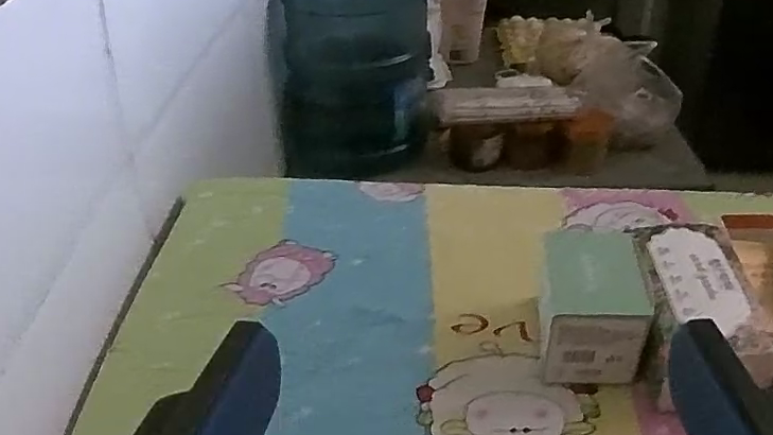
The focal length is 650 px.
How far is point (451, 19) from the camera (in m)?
1.523
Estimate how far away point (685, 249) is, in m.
0.459
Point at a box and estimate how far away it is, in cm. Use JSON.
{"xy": [592, 308], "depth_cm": 39.5}
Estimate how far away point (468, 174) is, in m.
1.179
